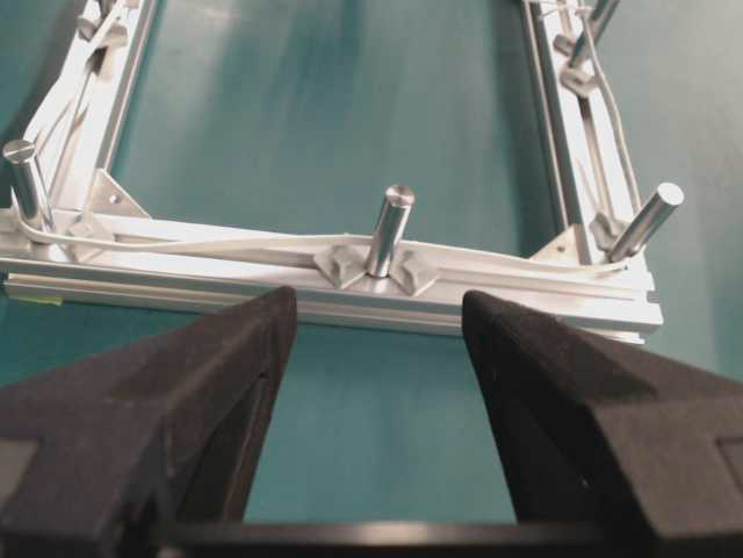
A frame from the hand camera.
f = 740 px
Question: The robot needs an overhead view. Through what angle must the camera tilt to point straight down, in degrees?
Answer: 35

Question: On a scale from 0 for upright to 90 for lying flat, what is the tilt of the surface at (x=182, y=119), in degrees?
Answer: 90

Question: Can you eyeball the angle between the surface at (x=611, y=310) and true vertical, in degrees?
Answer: 81

